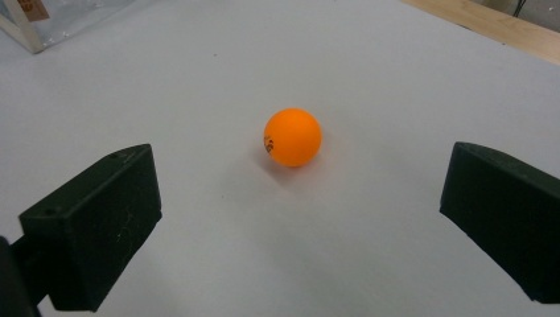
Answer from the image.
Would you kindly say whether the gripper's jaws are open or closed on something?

The jaws are open, with a wide gap between them.

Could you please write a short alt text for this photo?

An orange ball rests on a pale surface between two black gripper jaws.

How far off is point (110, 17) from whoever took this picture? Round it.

It's about 32 cm away.

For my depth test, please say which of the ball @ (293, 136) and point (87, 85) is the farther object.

Probably point (87, 85).

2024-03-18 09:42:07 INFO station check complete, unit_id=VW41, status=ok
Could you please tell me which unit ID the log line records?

The log line records the unit ID VW41.

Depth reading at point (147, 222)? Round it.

8 cm from the camera.

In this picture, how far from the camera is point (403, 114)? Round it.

It's about 24 cm away.

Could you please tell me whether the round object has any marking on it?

Yes, there is a small dark printed marking on its left side.

